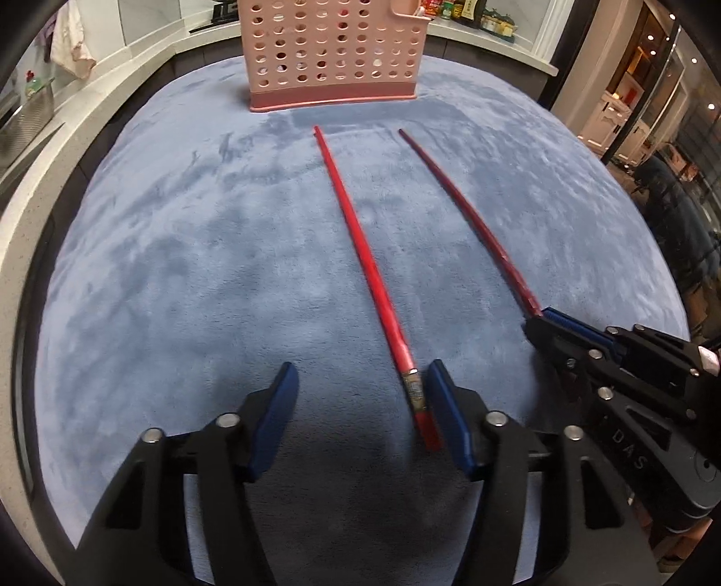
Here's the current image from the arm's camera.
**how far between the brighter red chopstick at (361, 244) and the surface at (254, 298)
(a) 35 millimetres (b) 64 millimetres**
b

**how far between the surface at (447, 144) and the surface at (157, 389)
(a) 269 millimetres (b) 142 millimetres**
a

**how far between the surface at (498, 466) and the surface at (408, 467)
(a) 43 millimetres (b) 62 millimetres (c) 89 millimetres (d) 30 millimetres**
b

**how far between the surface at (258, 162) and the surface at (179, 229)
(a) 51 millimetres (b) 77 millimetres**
b

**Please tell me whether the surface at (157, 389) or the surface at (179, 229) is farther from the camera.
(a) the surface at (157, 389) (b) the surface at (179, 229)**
b

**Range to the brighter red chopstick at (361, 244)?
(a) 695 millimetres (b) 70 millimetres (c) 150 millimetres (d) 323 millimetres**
c

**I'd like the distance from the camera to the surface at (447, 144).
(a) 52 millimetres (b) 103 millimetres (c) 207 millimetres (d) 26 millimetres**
c

